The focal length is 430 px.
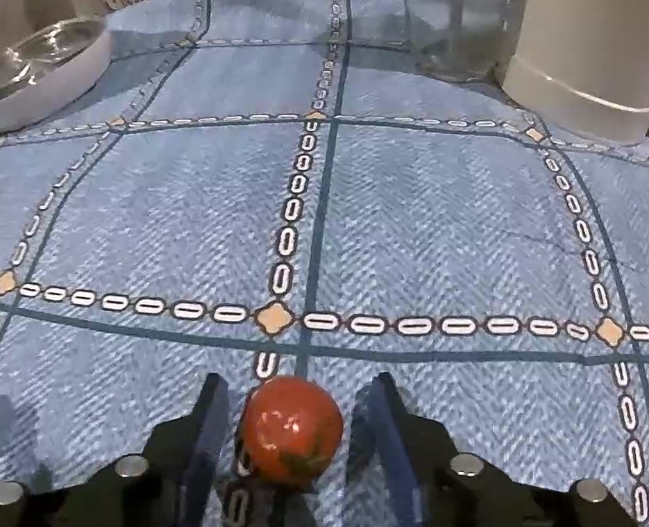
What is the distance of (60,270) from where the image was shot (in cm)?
15.9

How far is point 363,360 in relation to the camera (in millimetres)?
132

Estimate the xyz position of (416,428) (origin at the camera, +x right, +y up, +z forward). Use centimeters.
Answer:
(2.1, -3.6, 8.8)

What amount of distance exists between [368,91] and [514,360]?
0.18 m

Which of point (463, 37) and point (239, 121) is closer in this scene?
point (239, 121)

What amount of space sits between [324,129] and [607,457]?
0.19 meters

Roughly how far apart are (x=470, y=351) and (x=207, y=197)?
0.13 m

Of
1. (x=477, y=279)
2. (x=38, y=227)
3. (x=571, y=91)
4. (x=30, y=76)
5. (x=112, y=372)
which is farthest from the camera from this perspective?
(x=30, y=76)

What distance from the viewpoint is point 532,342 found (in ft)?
0.43

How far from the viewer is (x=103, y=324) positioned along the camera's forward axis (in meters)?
0.14

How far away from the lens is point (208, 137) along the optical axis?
216 mm

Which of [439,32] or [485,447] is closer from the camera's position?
[485,447]

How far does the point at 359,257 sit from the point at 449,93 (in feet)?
0.52

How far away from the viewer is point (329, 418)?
0.337 feet

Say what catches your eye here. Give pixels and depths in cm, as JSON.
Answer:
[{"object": "smaller red tomato", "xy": [293, 435], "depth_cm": 9.7}]

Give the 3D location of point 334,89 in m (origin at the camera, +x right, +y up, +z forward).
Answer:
(0.008, 0.108, 0.250)

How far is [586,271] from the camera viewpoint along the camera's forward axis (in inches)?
5.95

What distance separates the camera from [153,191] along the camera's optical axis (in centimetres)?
18.8
